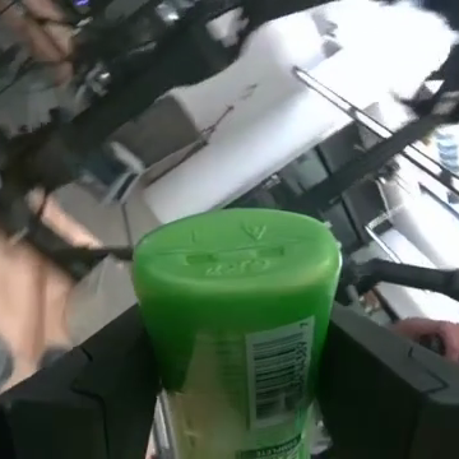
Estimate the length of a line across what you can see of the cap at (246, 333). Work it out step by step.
True size ~ 3.5 cm
Edge pixels: (148, 333), (327, 333)
Apparent size = 327 - 148 = 179 px
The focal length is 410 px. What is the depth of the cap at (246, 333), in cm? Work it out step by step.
Distance = focal length * true size / apparent size = 410 * 3.5 / 179 = 8.0 cm
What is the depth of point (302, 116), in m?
4.885
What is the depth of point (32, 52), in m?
1.652
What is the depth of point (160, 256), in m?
0.079
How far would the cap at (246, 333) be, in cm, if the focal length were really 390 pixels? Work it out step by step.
Distance = focal length * true size / apparent size = 390 * 3.5 / 179 = 7.6 cm
